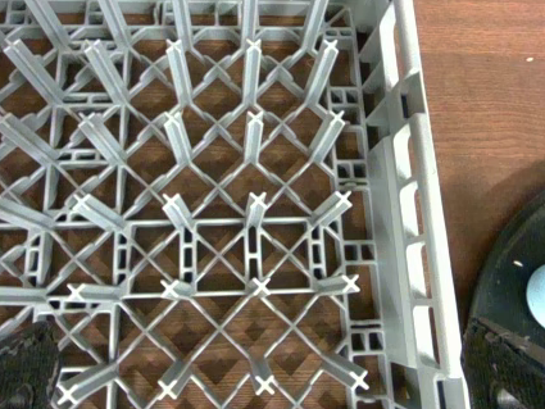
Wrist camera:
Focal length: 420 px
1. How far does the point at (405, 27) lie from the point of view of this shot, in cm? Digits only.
28.6
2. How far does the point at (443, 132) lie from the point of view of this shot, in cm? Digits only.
38.0
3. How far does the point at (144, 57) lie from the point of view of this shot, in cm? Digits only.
36.0
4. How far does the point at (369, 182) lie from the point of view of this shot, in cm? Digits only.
34.5
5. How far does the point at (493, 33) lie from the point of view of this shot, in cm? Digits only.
41.2
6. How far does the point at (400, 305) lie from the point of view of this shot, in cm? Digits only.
29.2
